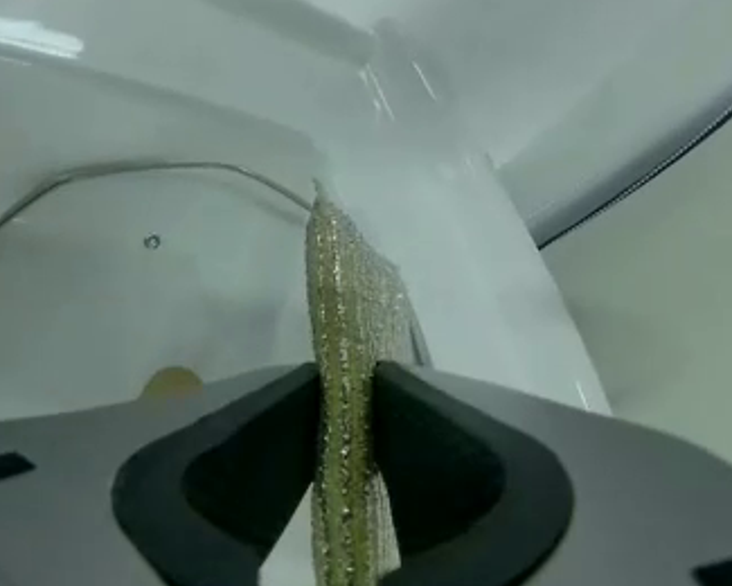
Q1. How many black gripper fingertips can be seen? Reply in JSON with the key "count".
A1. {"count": 2}

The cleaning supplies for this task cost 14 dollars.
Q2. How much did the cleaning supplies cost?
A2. The cleaning supplies cost 14 dollars.

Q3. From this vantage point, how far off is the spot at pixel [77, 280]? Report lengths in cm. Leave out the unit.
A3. 17.5

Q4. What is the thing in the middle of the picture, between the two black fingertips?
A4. It looks like a sparkly gold and silver scrubbing sponge seen edge-on.

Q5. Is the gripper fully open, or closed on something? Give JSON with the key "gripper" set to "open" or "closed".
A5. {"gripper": "closed"}

